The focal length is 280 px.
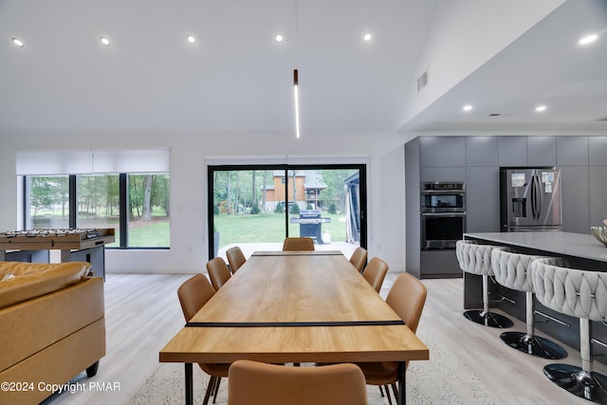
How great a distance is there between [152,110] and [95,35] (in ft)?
4.02

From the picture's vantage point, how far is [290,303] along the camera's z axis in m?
1.56

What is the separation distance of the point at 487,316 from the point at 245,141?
177 inches

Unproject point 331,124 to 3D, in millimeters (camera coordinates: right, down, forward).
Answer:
(510, -1418, 5055)

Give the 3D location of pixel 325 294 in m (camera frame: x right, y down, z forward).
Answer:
(0.14, 0.57, 1.71)

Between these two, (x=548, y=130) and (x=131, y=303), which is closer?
(x=131, y=303)

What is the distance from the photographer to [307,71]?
4.08m

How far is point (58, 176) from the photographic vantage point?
5508mm

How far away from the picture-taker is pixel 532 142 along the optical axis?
463 cm

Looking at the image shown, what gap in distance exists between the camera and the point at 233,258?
280 cm

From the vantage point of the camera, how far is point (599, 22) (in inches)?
81.3

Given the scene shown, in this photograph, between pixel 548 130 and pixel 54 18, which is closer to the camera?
pixel 54 18

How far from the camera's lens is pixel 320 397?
81 cm

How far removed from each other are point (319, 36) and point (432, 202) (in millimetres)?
3056

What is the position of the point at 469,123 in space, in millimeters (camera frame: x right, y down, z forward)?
(2801, -1332, 4691)

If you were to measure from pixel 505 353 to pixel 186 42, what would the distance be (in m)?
5.00

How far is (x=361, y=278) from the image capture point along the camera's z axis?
6.72 feet

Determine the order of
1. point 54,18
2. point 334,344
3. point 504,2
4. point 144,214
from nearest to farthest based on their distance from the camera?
point 334,344
point 504,2
point 54,18
point 144,214

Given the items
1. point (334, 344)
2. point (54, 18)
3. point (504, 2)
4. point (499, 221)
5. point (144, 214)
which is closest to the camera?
point (334, 344)

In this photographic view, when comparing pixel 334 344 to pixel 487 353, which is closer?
pixel 334 344

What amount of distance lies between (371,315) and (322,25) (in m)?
3.57

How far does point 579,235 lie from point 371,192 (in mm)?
2851

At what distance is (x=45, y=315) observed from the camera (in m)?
1.73
